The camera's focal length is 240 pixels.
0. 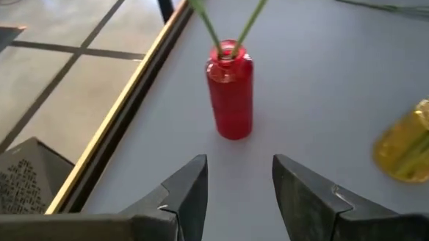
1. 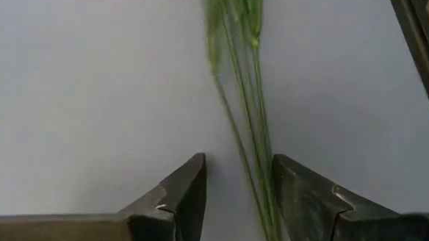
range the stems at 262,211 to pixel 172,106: 67 millimeters
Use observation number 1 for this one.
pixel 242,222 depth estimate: 111 millimeters
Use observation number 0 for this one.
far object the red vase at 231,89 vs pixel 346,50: pixel 346,50
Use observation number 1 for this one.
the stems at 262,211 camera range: 112 millimeters
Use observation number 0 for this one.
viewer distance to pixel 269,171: 300 millimeters
